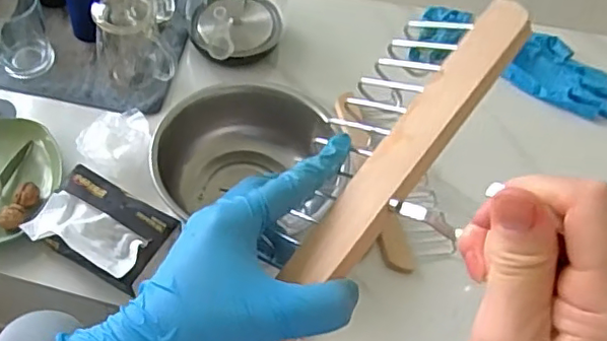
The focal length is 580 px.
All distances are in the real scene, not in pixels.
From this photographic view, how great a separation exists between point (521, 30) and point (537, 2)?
7.039ft

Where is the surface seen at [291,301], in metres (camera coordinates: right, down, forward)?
(-0.007, 0.060, 0.266)

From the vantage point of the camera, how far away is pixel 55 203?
640 millimetres

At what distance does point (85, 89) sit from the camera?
82.3cm

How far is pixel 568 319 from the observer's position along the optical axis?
0.230 meters

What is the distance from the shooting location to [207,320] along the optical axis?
0.259 metres

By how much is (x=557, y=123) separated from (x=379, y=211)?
0.656 metres

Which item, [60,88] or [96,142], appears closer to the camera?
[96,142]

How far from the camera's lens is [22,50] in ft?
2.729

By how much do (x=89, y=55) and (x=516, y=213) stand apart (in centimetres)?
78.2

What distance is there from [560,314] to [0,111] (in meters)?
0.788

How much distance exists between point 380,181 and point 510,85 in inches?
24.90

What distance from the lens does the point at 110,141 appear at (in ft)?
2.355

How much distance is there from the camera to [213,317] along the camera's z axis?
260 mm

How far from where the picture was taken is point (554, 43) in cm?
93.8

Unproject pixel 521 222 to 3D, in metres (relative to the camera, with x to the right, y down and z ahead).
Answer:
(0.074, 0.020, 0.232)

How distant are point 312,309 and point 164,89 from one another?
0.633 meters

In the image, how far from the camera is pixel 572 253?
0.756ft

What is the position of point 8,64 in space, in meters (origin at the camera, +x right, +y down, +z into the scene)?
(-0.457, -0.168, 0.838)
